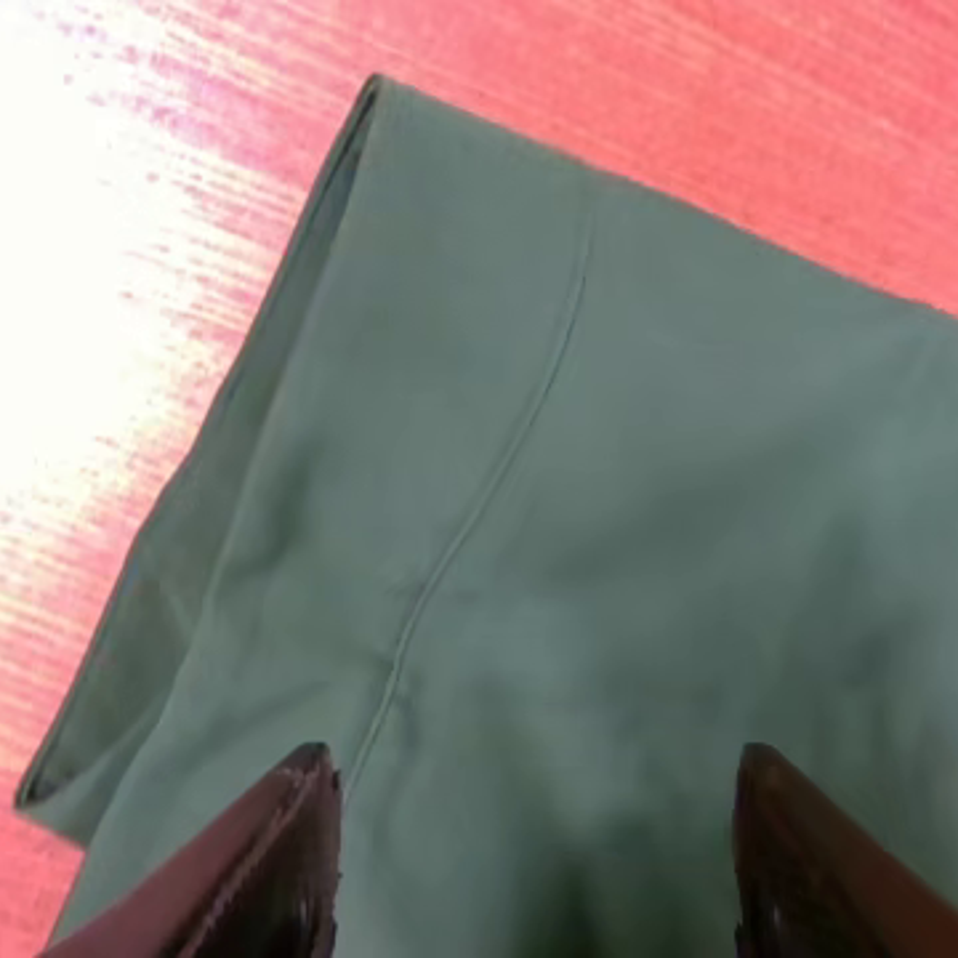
the dark green garment @ (629, 504) lateral offset from jaws (inches):
right 0.7
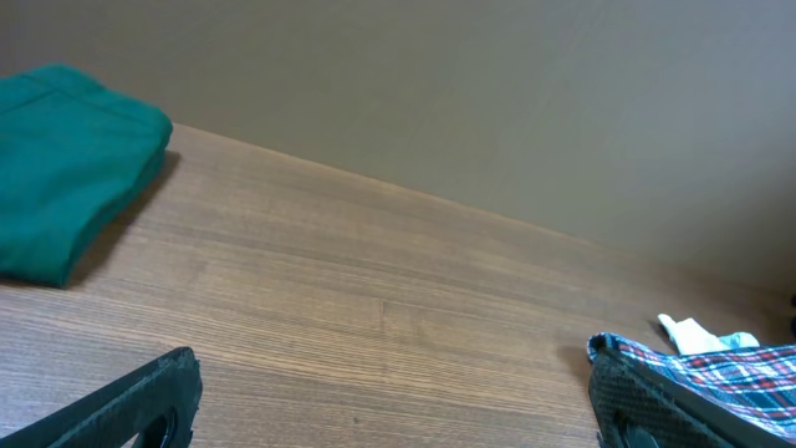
the green cloth @ (83, 136) lateral offset from jaws (inches):
left 11.4
